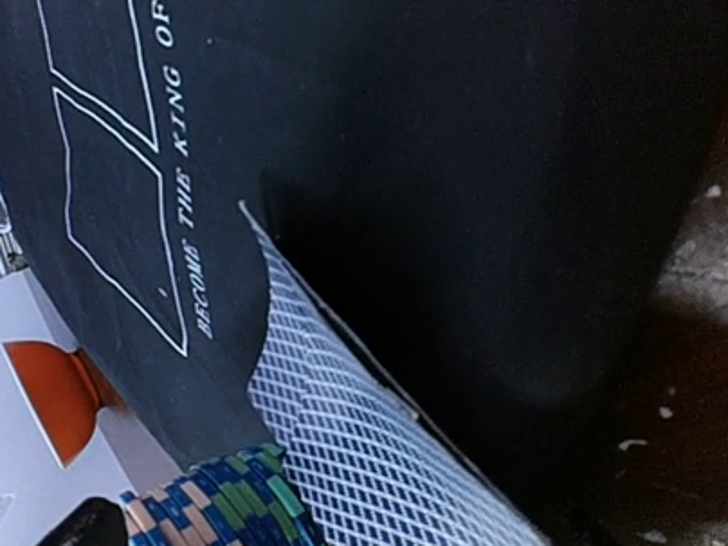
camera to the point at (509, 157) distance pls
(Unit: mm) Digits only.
69
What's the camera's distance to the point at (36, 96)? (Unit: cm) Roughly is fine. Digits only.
23
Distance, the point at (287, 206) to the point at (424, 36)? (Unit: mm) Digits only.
50
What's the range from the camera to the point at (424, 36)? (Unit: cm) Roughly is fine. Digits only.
7
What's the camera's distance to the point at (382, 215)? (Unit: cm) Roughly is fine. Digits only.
9
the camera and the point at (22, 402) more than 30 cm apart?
yes
